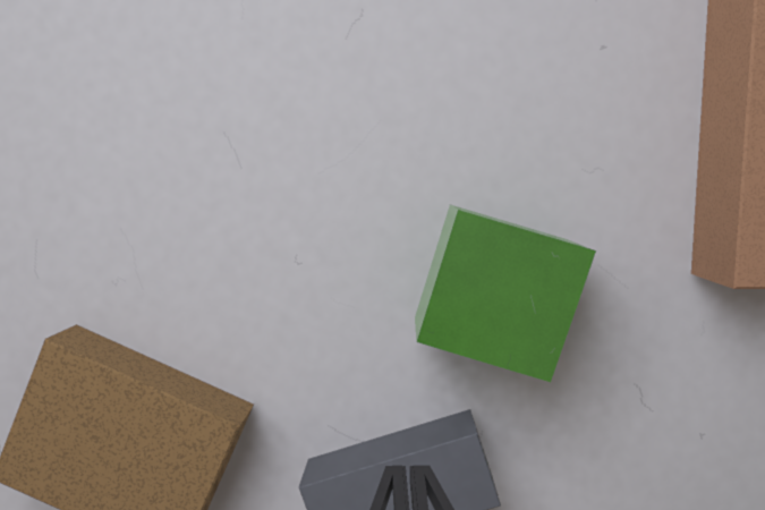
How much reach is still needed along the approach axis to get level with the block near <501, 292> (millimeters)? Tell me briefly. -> The block near <501, 292>: 103 mm.
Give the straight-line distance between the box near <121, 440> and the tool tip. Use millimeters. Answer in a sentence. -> The fingertips are 165 mm from the box near <121, 440>.
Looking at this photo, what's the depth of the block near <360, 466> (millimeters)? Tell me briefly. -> Roughly 301 mm from the viewpoint.
